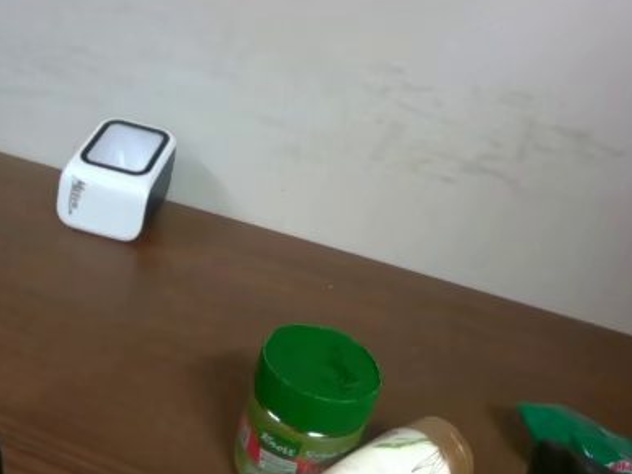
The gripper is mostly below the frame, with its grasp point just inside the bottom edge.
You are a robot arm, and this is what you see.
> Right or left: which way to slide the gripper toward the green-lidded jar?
right
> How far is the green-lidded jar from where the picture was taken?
approx. 266 millimeters
